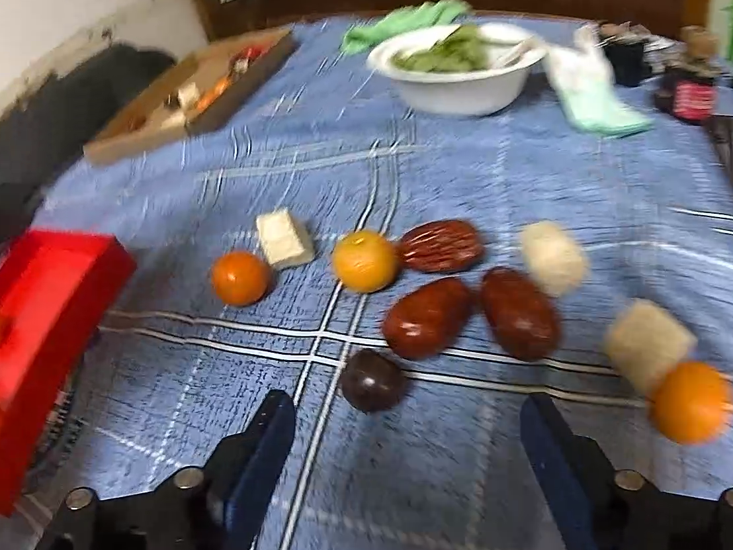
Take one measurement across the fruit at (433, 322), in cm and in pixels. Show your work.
Real size ≈ 2.9 cm
Opposite edges: (414, 289), (448, 347)
Size in pixels = sqrt((448 - 414)^2 + (347 - 289)^2) = 67 px
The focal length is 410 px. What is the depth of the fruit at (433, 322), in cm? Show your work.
Depth = focal length * real size / size in pixels = 410 * 2.9 / 67 = 17.7 cm
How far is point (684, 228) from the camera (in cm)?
16.6
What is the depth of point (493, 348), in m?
0.183
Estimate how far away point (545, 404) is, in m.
0.101
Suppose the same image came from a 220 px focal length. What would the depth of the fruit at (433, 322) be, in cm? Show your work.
Depth = focal length * real size / size in pixels = 220 * 2.9 / 67 = 9.5 cm
